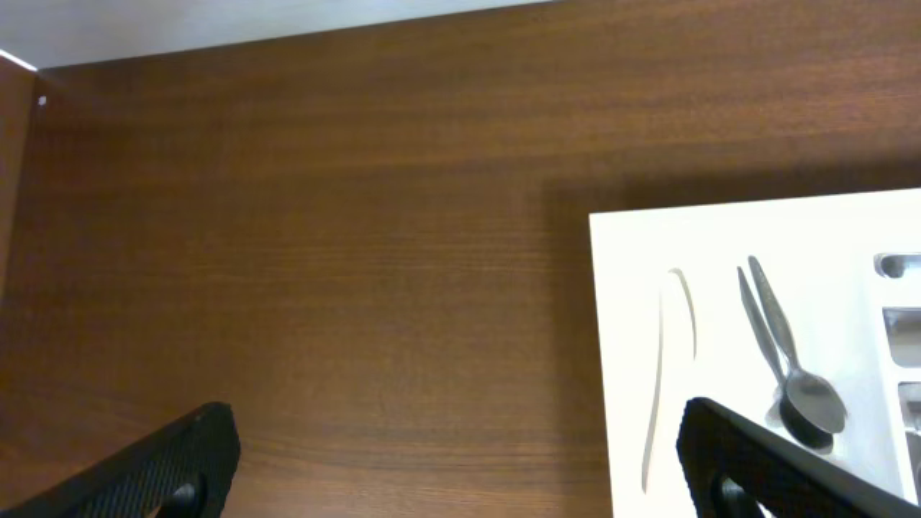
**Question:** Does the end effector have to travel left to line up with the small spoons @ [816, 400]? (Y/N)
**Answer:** N

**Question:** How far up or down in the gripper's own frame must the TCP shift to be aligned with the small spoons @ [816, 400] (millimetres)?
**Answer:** 163 millimetres down

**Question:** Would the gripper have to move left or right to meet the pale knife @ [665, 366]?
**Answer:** right

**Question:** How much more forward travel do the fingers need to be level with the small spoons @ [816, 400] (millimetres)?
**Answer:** about 183 millimetres

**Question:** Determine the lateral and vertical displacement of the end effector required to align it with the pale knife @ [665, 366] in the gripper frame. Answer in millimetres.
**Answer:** 158 millimetres right; 161 millimetres down

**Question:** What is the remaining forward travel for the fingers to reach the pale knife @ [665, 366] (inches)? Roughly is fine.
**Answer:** about 9 inches

